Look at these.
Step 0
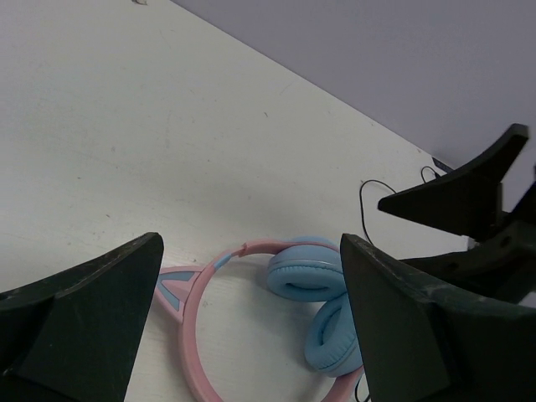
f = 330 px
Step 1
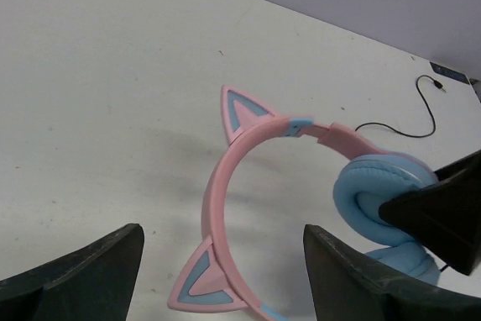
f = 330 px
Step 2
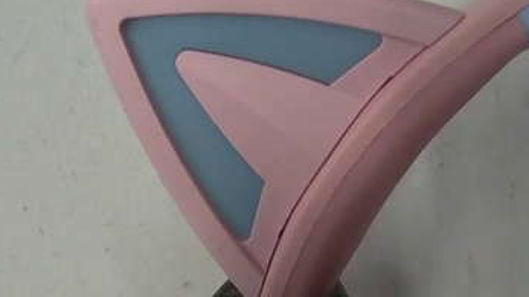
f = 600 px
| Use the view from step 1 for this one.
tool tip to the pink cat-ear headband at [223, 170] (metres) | 0.09 |
